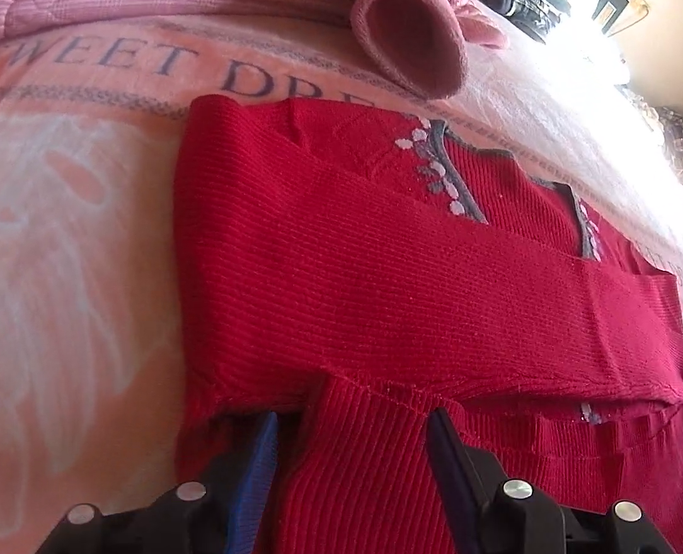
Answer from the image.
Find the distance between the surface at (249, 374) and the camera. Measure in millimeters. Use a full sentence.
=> The surface at (249, 374) sits 123 mm from the camera.
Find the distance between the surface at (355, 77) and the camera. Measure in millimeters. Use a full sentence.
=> The surface at (355, 77) sits 279 mm from the camera.
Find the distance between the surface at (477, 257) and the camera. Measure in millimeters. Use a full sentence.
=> The surface at (477, 257) sits 203 mm from the camera.
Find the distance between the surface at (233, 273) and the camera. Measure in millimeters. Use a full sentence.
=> The surface at (233, 273) sits 139 mm from the camera.
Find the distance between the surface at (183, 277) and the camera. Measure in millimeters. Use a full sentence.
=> The surface at (183, 277) sits 139 mm from the camera.
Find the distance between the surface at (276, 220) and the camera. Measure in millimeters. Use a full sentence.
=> The surface at (276, 220) sits 163 mm from the camera.
